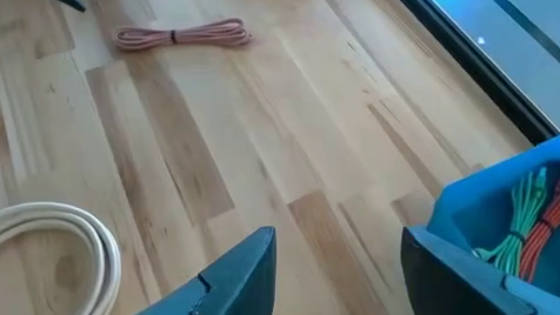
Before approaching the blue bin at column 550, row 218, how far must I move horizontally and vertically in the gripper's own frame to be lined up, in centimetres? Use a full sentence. In the gripper's frame, pointing the fingers straight at the blue bin at column 550, row 218 calls for a shift of 21.2 cm to the right and 10.4 cm down.
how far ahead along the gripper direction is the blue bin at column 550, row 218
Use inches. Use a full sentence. The approach-axis offset between the TCP and the blue bin at column 550, row 218 is 8.6 in.
